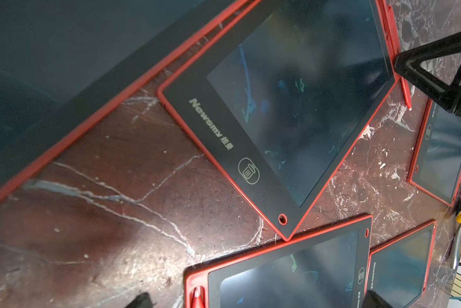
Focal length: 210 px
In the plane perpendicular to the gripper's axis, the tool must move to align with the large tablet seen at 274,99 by 13 mm right and 68 mm up.
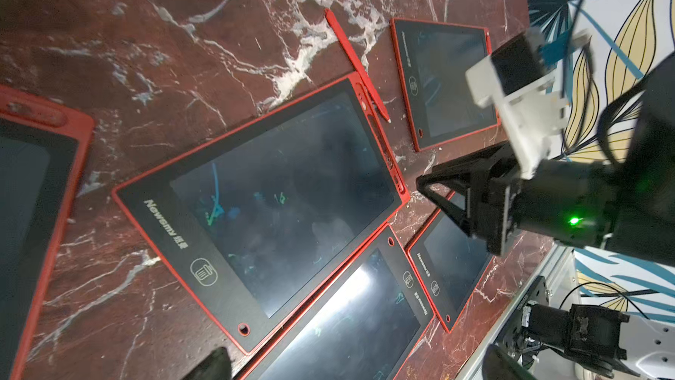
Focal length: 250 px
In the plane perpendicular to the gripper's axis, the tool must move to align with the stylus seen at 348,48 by 8 mm left and 110 mm up.
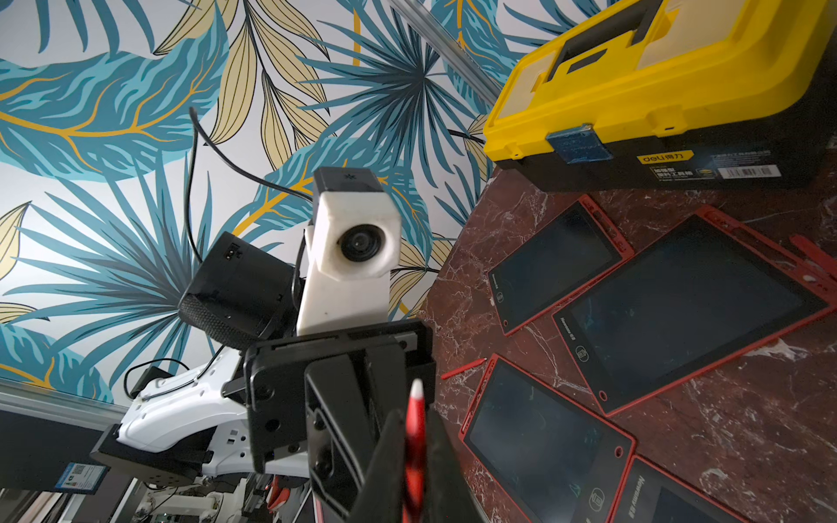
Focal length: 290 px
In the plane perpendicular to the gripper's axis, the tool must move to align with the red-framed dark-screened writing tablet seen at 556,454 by 177 mm right and 277 mm down.
